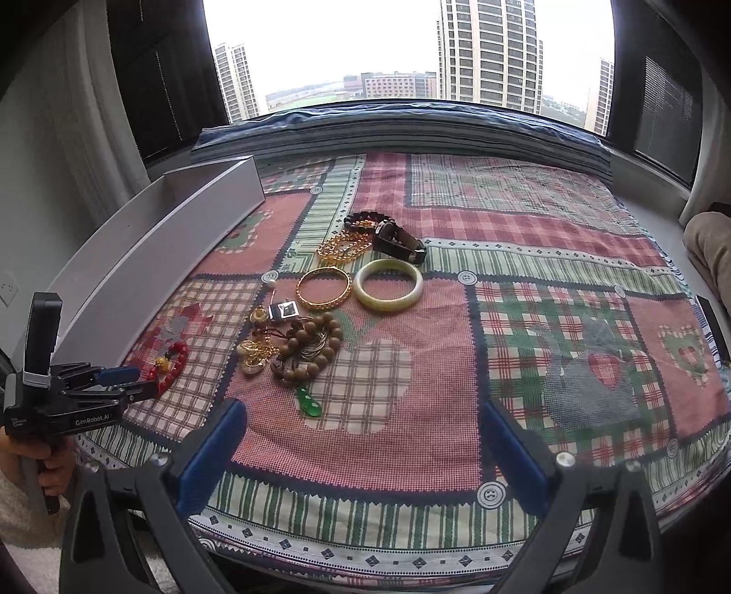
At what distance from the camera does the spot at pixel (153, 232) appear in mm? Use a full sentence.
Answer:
From the lens, the spot at pixel (153, 232) is about 292 mm away.
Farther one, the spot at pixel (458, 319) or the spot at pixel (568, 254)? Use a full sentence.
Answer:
Given the spot at pixel (458, 319) and the spot at pixel (568, 254), the farther one from the lens is the spot at pixel (568, 254).
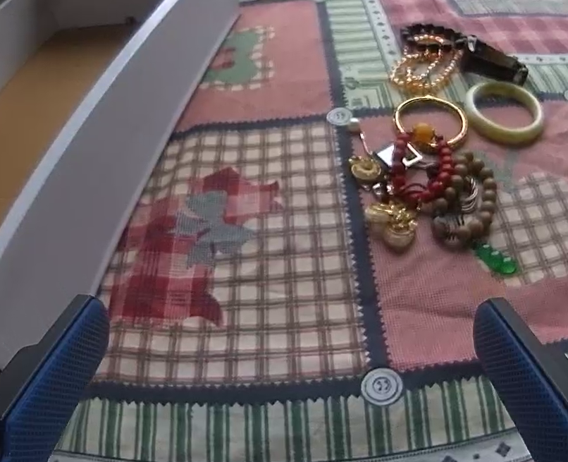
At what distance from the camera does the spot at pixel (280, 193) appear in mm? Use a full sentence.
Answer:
From the lens, the spot at pixel (280, 193) is about 332 mm away.
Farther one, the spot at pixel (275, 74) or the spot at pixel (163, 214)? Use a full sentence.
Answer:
Given the spot at pixel (275, 74) and the spot at pixel (163, 214), the farther one from the lens is the spot at pixel (275, 74).
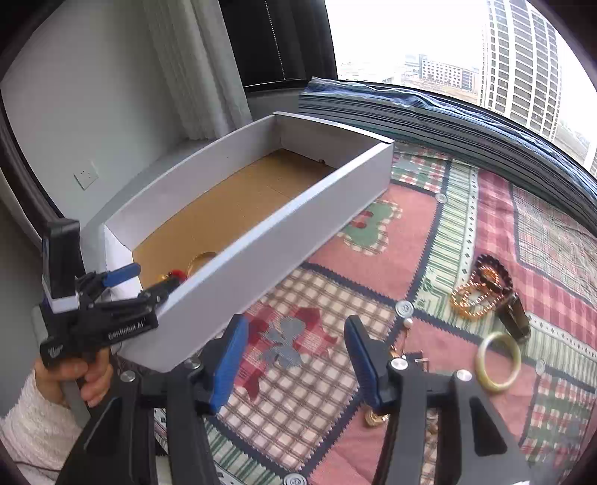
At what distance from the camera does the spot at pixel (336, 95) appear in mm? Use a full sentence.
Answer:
From the lens, the spot at pixel (336, 95) is about 515 mm away.
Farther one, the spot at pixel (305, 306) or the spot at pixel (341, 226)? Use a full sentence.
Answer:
Given the spot at pixel (305, 306) and the spot at pixel (341, 226), the farther one from the lens is the spot at pixel (341, 226).
